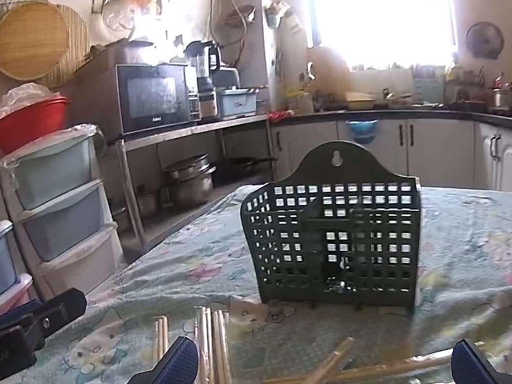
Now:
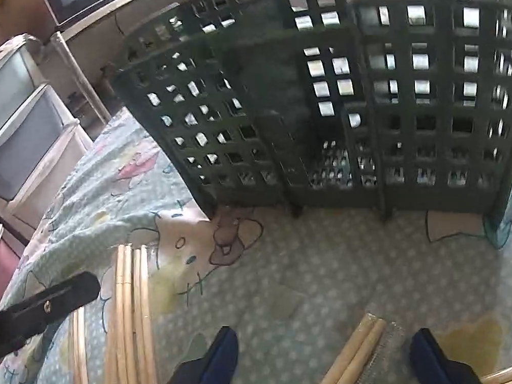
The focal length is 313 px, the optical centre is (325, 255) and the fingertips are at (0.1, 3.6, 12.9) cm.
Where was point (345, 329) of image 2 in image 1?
[337, 345]
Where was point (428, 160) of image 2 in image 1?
[378, 281]
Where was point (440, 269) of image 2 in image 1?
[383, 326]
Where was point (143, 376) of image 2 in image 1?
[220, 365]
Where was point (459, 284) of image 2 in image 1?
[392, 331]
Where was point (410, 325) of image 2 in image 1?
[368, 345]
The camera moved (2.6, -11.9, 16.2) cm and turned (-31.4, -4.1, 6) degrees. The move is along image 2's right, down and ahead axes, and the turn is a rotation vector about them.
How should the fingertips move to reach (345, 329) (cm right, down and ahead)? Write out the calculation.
Match in image 1: (337, 345)
Lens distortion: small
With the camera's turn undone = (337, 345) rotated by (31.4, 4.1, -6) degrees = (360, 166)
Disparity in y = 166 - 329 = -163 px
Pixels from centre = 166 - 255 = -89 px
Depth = (focal length * move down - pixels from centre * move ahead) / disparity = (313 * (-11.9) - (-89) * 16.2) / (-163) = (-3724.7 - (-1441.8)) / (-163) = -2282.9 / (-163) = 14.0 cm
Right of the camera = (x - centre x) * depth / focal length = (345 - 325) * 14.0 / 313 = 0.9 cm
Down from the camera = (y - centre y) * depth / focal length = (329 - 255) * 14.0 / 313 = 3.3 cm
Offset = (right, down, depth) - fingertips = (0.9, 3.3, 14.0) - (0.1, 3.6, 12.9) = (0.8, -0.3, 1.1) cm
Would closing now pinch that exact spot? maybe
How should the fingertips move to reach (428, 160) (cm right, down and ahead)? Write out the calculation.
Match in image 1: (378, 281)
Lens distortion: too large to triangulate
Estimated depth ≈ 13.8 cm
Right of the camera ≈ 4.9 cm
Down from the camera ≈ -4.5 cm
Offset = (right, down, depth) - fingertips = (4.9, -4.5, 13.8) - (0.1, 3.6, 12.9) = (4.8, -8.1, 0.9) cm
Would closing now pinch that exact spot? no
